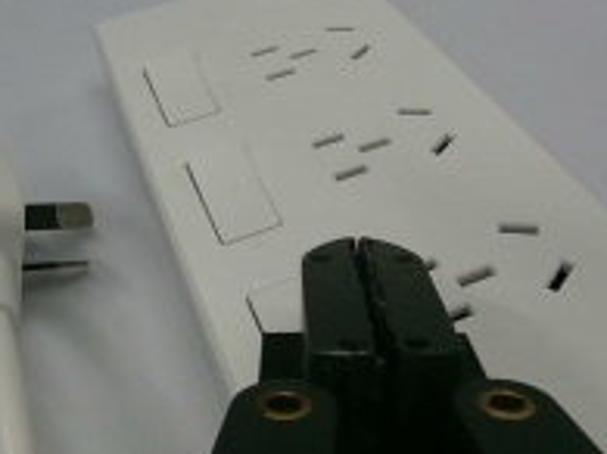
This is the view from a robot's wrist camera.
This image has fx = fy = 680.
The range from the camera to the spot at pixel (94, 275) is 0.17 m.
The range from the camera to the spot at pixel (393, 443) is 0.08 m.
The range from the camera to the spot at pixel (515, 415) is 0.07 m.
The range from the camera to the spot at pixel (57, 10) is 0.27 m.
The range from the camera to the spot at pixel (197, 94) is 0.18 m.
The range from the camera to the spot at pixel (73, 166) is 0.20 m.
